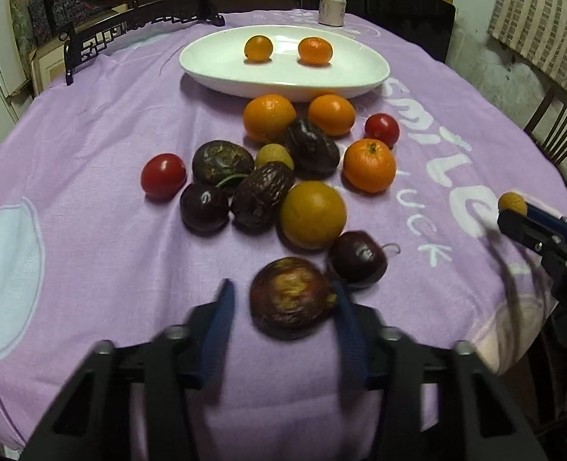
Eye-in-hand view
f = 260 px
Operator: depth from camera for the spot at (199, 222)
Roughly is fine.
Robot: 5 in.
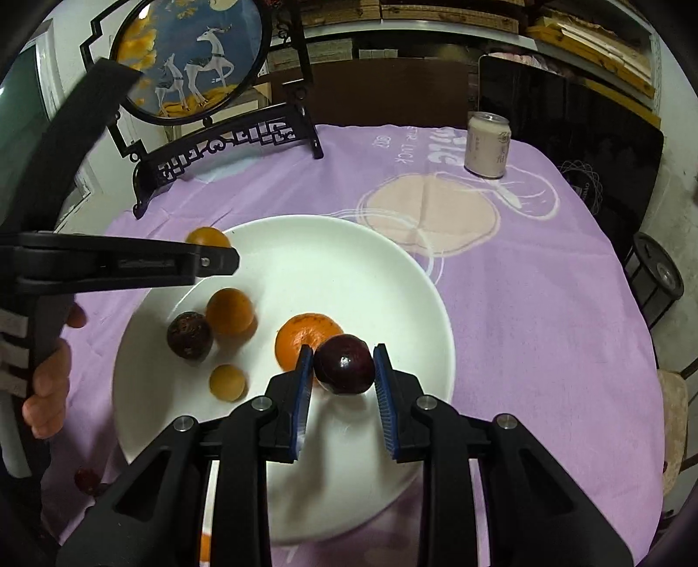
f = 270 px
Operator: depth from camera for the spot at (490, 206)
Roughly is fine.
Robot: 11 in.
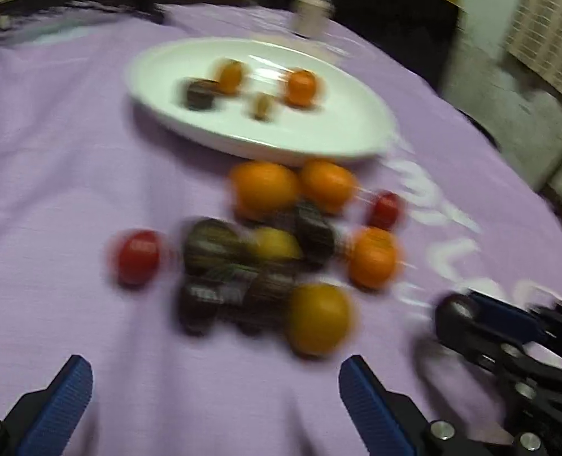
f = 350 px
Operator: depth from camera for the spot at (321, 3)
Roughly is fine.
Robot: 22 in.
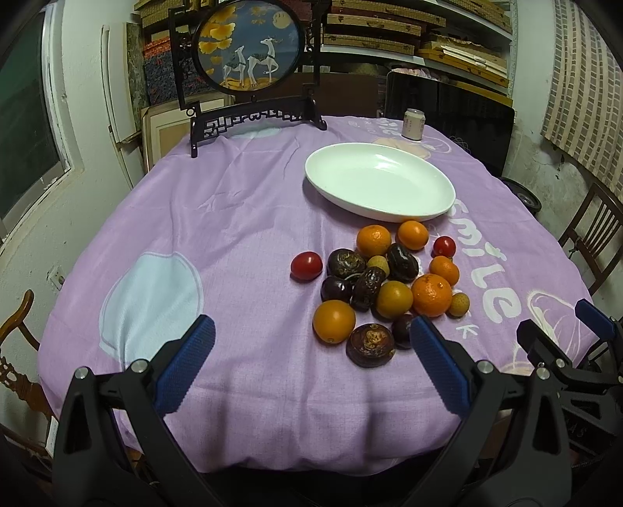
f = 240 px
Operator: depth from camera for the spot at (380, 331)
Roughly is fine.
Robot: 7 in.
